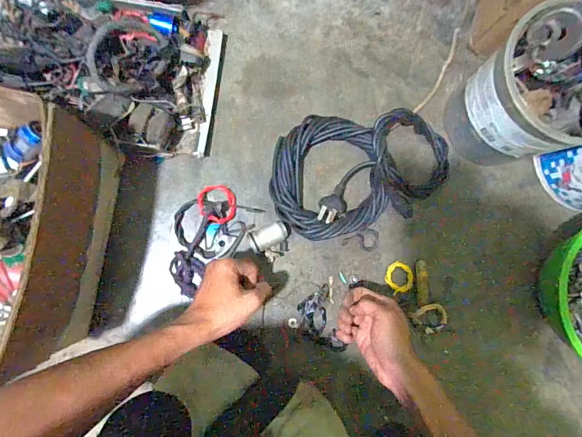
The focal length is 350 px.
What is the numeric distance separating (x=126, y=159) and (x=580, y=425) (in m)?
0.787

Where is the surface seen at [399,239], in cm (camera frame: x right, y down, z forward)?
(16.5, 3.2, 52.9)

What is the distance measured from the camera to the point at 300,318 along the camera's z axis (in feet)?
1.686

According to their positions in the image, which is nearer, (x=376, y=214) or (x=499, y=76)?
(x=499, y=76)

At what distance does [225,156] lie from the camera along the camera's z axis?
51.8 cm

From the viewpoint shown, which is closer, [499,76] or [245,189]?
[499,76]

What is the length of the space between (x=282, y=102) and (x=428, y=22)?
0.897 ft

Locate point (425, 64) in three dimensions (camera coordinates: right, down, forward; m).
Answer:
(0.212, -0.243, 0.547)

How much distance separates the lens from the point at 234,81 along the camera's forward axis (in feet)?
1.716

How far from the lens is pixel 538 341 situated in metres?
0.531

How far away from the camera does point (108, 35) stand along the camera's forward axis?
429 mm

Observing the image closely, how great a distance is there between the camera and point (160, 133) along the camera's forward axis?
46.0 cm

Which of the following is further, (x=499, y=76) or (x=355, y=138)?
(x=355, y=138)

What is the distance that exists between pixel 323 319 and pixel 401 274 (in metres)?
0.135

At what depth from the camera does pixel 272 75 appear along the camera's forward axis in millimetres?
535

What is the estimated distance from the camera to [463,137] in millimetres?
542

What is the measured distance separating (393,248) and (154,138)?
37.5 cm

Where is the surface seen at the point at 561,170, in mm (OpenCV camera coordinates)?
(395, -70, 507)

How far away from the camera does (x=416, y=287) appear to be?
1.687 feet

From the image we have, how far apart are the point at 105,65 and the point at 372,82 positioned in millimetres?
377

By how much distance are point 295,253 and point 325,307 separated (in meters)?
0.091
